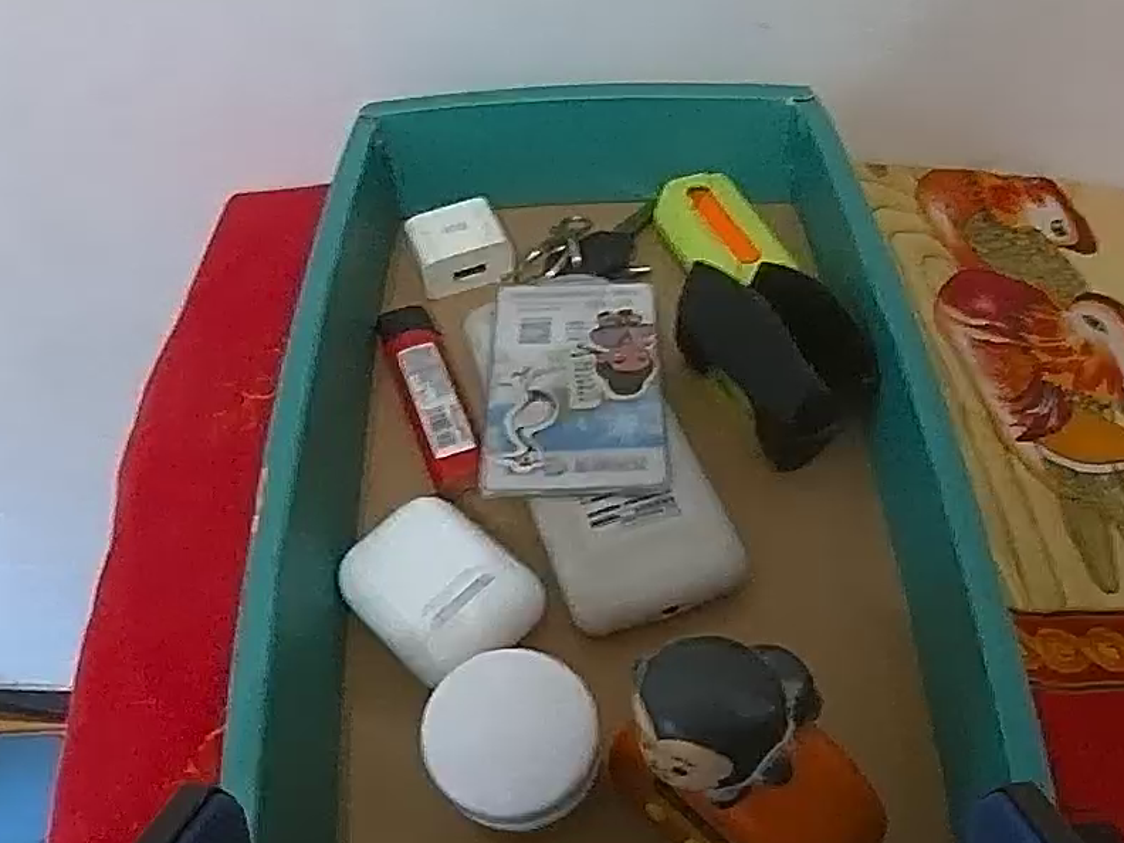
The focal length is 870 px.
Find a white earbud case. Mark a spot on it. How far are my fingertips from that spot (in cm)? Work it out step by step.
Where the fingertips would meet: pixel (587, 762), depth: about 13.1 cm
White earbud case: pixel (436, 585), depth: about 24.3 cm
Ahead = object depth - fingertip depth = 24.3 - 13.1 = 11.2 cm
Right of the fingertips: about -4.3 cm
Down from the fingertips: about -2.1 cm
Straight-line distance = sqrt(ahead^2 + right^2 + down^2) = sqrt(11.2^2 + (-4.3)^2 + (-2.1)^2) = 12.2 cm
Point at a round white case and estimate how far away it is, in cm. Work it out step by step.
Location: (508, 742)
Edges: (449, 674), (578, 804)
Apparent size = sqrt((578 - 449)^2 + (804 - 674)^2) = 183 px
Real size: about 4.3 cm
Depth = focal length * real size / apparent size = 870 * 4.3 / 183 = 20.4 cm
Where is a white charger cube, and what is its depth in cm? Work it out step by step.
Location: (452, 243)
Edges: (416, 263), (507, 235)
Apparent size = sqrt((507 - 416)^2 + (263 - 235)^2) = 95 px
Real size: about 3.7 cm
Depth = focal length * real size / apparent size = 870 * 3.7 / 95 = 33.9 cm
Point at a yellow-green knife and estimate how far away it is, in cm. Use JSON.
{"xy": [713, 223], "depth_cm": 32.7}
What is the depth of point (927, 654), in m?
0.243
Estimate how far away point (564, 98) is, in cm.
32.6
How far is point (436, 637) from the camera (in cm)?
23.6
